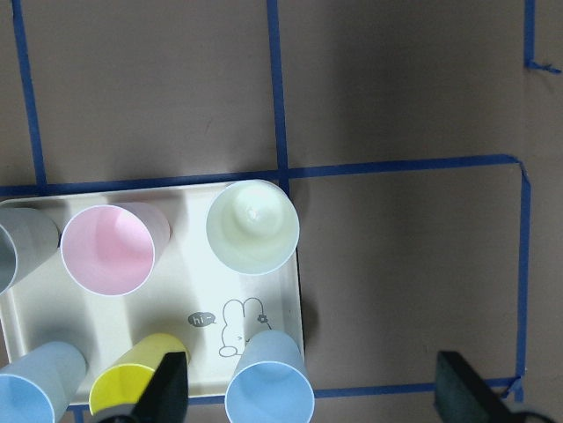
In the image seen by the wrist camera, must the arm shift upward or downward to aim at the blue cup at (268,391)? Return JSON.
Answer: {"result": "down"}
